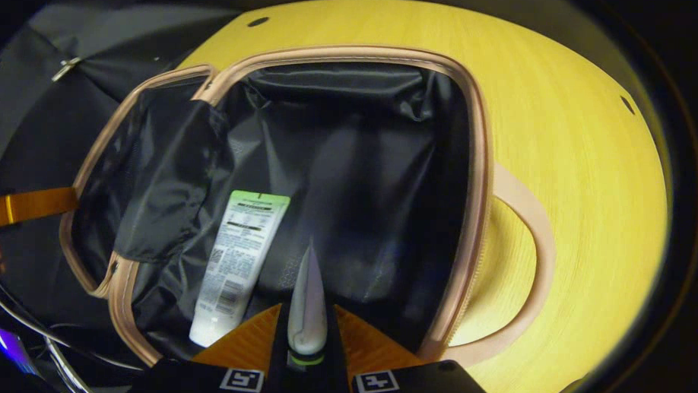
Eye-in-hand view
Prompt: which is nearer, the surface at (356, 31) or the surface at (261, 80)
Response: the surface at (261, 80)

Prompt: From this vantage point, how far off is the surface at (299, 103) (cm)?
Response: 21.7 centimeters

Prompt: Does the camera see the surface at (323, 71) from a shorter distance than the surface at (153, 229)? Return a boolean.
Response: false

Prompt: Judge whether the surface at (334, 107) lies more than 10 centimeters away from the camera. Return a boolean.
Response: true

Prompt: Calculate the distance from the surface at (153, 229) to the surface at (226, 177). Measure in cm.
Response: 8.6 centimeters

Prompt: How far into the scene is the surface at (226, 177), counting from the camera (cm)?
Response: 20.1 centimeters

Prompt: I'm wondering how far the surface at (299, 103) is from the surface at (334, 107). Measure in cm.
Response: 3.7 centimeters

